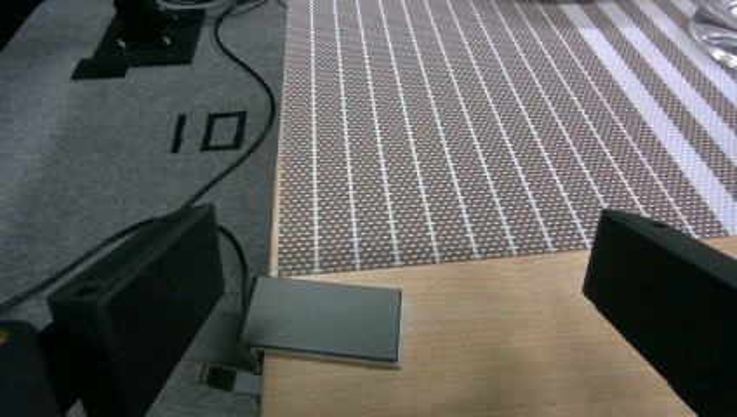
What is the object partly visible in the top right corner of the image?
It is a clear, transparent object that appears to be made of glass or plastic.

Can you tell how far the surface at [6, 119] is from the camera? (in inches) Tell me briefly.
I'd estimate 39.9 inches.

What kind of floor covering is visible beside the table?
The floor is covered with grey carpet.

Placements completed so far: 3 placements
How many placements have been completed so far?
So far, 3 placements have been completed.

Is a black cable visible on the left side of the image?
Yes, it is.

The grey clamp plate @ [322, 318] and the striped placemat @ [485, 122]: distance? (in inches) Tell me briefly.
That's roughly 4.2 inches.

Say the depth of the striped placemat @ [485, 122]. (in inches) Tell me briefly.
I'd say 6.2 inches.

Can you tell how far the grey clamp plate @ [322, 318] is from the camera? (in inches) Tell me briefly.
I'd estimate 4.0 inches.

